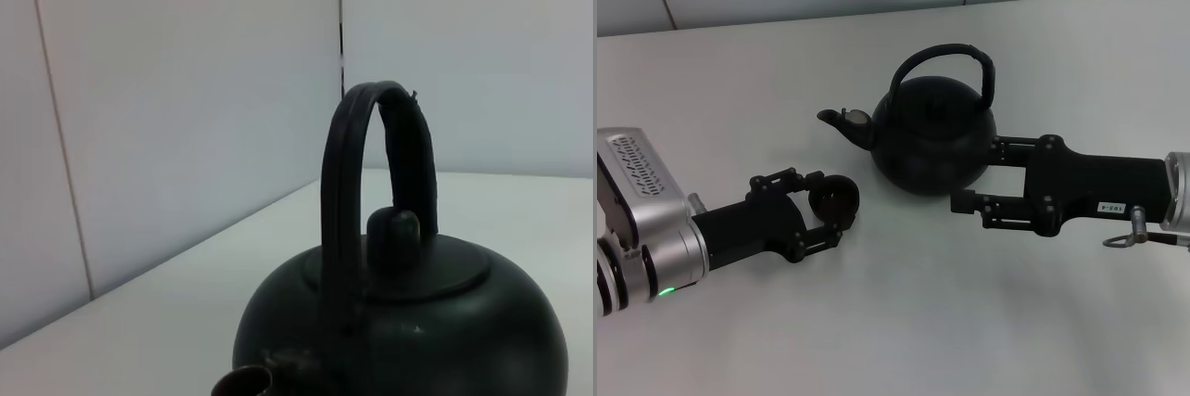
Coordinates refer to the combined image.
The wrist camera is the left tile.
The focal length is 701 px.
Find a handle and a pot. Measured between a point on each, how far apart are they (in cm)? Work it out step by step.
Handle: at (412, 162), depth ≈ 30.0 cm
Pot: at (426, 380), depth ≈ 23.6 cm
Gap across the image ≈ 8.4 cm
Depth gap = 30.0 - 23.6 = 6.4 cm
Straight-line distance = √(gap across the image² + depth gap²) = √(8.4² + 6.4²) = 10.6 cm
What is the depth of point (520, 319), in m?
0.258
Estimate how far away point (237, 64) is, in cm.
62.7
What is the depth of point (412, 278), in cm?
26.0
